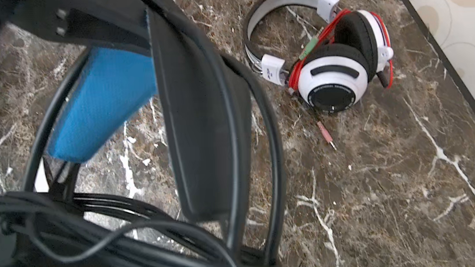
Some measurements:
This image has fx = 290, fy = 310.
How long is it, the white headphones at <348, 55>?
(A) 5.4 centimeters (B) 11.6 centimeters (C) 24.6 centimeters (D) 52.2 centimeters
(C) 24.6 centimeters

